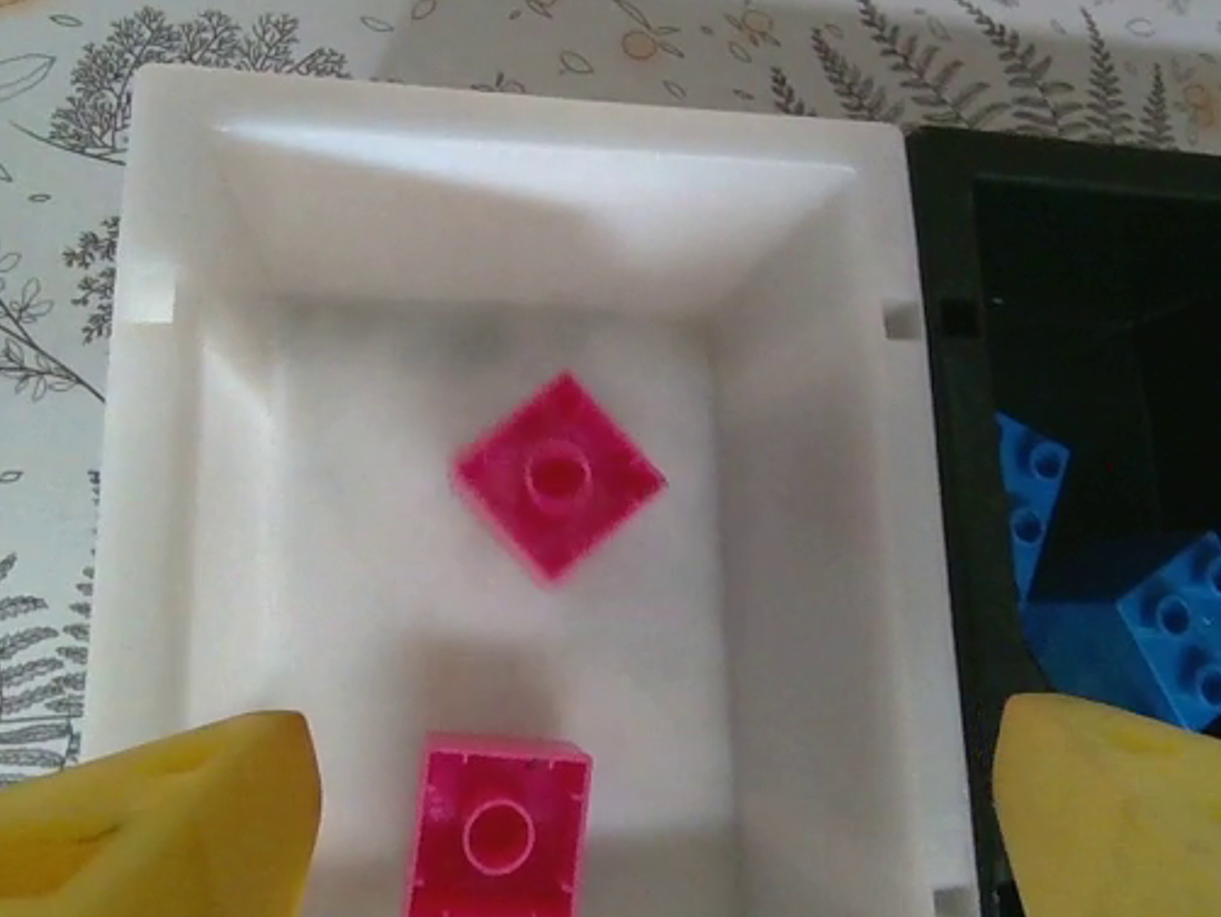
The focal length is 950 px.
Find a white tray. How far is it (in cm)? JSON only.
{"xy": [363, 263], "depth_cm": 18.4}
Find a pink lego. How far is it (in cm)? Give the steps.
Location: (502, 803)
Edge pixels: (420, 826), (579, 844)
Size in pixels = √((579 − 420)² + (844 − 826)²) = 160 px
True size ≈ 3.0 cm
Depth = focal length × true size ÷ size in pixels = 950 × 3.0 ÷ 160 = 17.8 cm
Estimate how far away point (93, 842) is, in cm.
7.1
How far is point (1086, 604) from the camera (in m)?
0.20
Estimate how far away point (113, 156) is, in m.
0.20
